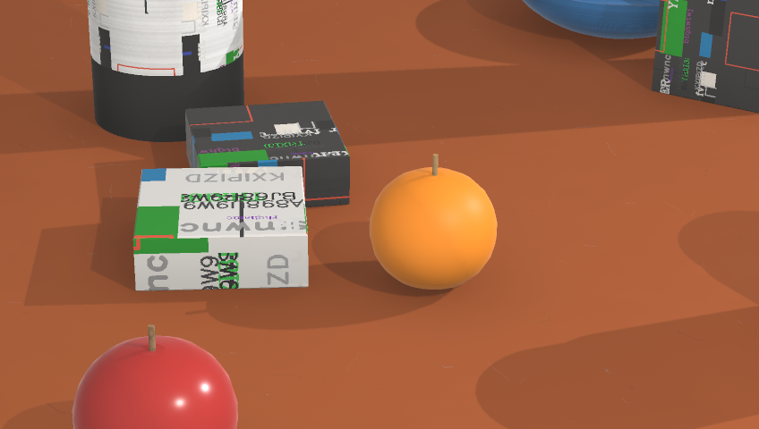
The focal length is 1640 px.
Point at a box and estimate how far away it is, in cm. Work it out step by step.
Pixel: (221, 229)
Endpoints: (135, 230), (306, 226)
Size in the image = sqrt((306 - 135)^2 + (230 - 226)^2) = 171 px
True size: about 8.0 cm
Distance from the camera = focal length * true size / size in the image = 1640 * 8.0 / 171 = 76.7 cm
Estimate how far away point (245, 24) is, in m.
1.12
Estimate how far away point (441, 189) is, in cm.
75.0
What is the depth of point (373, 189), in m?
0.88
